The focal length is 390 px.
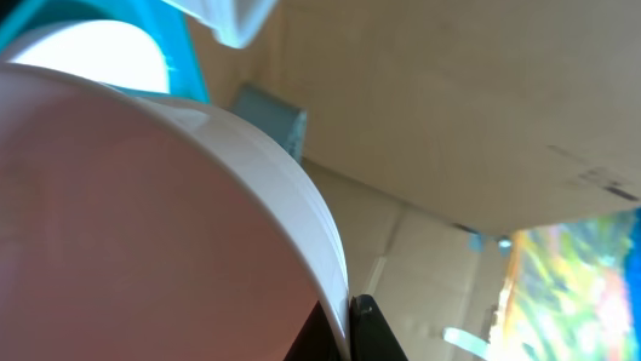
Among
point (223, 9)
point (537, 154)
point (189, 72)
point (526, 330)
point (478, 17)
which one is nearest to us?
point (223, 9)

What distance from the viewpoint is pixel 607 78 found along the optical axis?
510 mm

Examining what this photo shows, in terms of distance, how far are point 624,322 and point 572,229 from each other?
329 mm

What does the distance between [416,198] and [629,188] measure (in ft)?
1.761

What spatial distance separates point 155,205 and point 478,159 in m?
0.825

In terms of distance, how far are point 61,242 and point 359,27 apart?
574mm

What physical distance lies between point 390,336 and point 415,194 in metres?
1.089

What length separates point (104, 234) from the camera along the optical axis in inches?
5.05

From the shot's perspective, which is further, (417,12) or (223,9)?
(417,12)

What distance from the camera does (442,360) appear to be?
113.1 cm

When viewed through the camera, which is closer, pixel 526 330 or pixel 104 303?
pixel 104 303

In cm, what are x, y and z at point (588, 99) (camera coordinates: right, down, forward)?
(40.5, -12.2, 56.1)

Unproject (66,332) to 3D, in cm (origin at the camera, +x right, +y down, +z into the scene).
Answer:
(-8.1, 4.9, 13.2)

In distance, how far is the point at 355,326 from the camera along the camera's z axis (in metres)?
0.073

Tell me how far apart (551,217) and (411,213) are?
0.391 metres

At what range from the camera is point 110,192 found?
4.79 inches

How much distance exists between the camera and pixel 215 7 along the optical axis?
0.148 m

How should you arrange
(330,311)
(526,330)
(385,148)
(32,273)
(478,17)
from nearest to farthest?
(330,311)
(32,273)
(478,17)
(385,148)
(526,330)

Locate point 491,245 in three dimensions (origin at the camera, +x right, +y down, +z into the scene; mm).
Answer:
(535, 203, 1199)

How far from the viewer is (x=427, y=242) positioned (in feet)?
3.899

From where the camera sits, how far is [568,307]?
118.2 centimetres

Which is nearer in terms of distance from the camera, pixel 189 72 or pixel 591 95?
pixel 189 72

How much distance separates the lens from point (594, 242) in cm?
123.0
